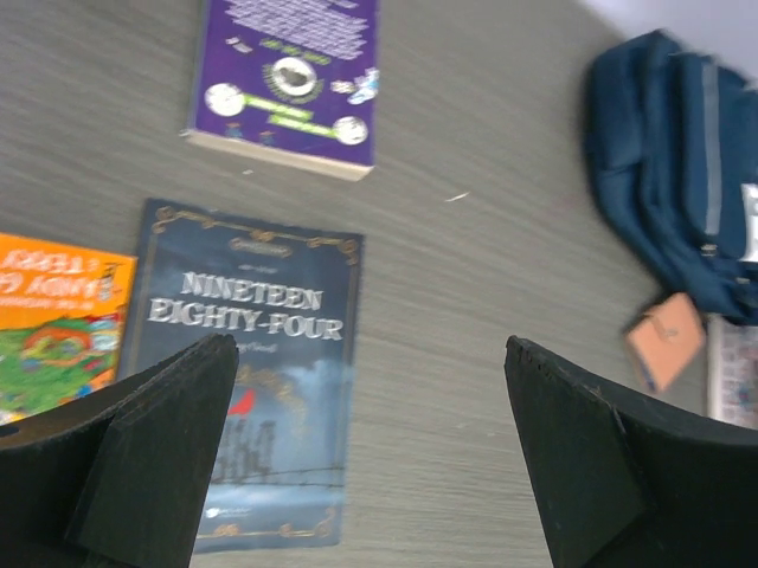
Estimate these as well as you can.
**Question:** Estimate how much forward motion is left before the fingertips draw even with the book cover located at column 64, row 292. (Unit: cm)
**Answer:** Approximately 7.8 cm.

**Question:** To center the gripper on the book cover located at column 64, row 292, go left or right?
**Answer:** Left.

